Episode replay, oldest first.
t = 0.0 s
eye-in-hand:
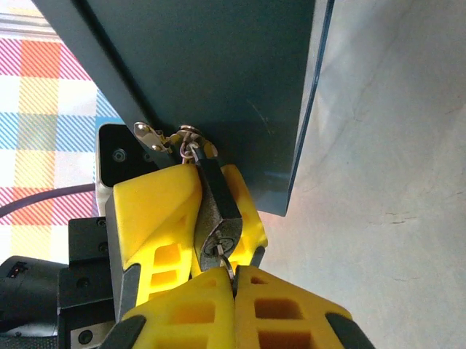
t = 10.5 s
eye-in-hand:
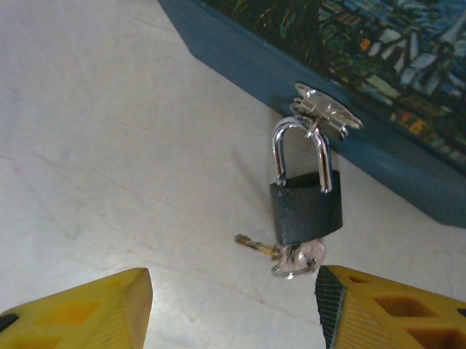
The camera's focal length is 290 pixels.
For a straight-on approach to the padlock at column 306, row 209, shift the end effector 3.2 cm right and 0.4 cm up.
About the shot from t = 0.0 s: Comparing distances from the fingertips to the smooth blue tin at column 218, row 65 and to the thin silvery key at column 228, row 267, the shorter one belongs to the thin silvery key.
